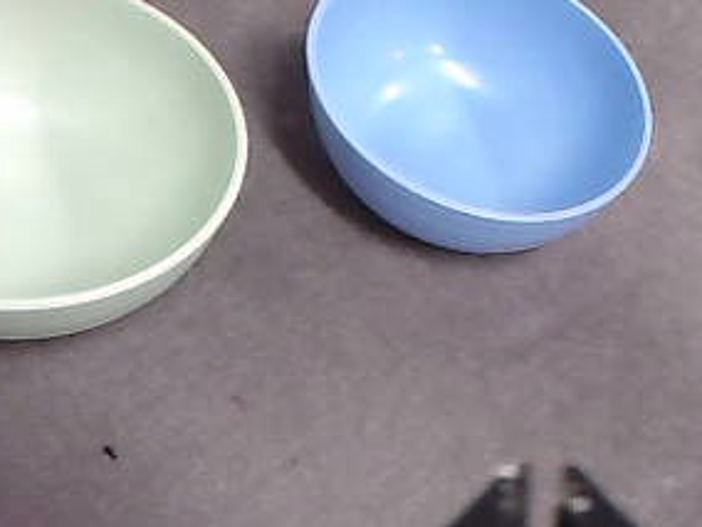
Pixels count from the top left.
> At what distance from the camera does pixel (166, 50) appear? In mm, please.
around 418 mm
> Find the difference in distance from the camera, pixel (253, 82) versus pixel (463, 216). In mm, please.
around 85 mm
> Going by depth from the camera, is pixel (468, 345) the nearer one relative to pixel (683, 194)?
yes
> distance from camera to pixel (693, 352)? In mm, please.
around 442 mm
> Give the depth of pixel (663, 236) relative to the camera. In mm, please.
around 475 mm
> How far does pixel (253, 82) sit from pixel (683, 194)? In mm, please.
around 194 mm
